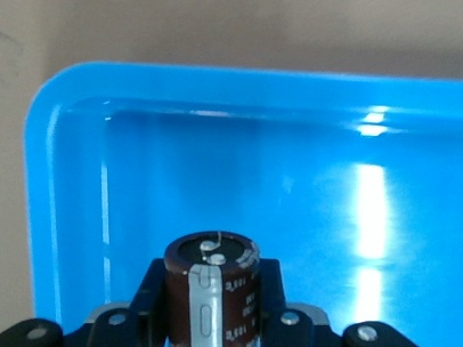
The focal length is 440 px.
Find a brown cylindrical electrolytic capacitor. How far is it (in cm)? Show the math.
Position in the image: (211, 282)
Edges: (169, 317), (257, 317)
Span in the image = 257 - 169 = 88 px
Real span ≈ 2.6 cm
Depth = focal length · real span / span in the image = 440 · 2.6 / 88 = 13.0 cm
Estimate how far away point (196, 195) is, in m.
0.22
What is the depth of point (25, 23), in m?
0.21
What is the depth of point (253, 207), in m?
0.21
